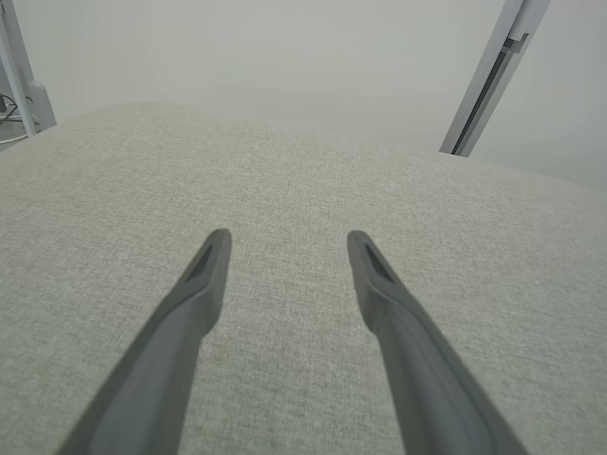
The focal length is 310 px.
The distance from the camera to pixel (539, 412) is 150 mm.
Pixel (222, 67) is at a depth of 654 mm.
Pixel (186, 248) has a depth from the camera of 198 mm.
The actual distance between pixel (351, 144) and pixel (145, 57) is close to 572 mm.
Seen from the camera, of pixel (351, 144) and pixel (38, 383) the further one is pixel (351, 144).
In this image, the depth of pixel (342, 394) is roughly 146 mm.
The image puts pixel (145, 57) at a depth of 664 mm.
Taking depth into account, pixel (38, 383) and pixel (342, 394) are 135 mm apart.
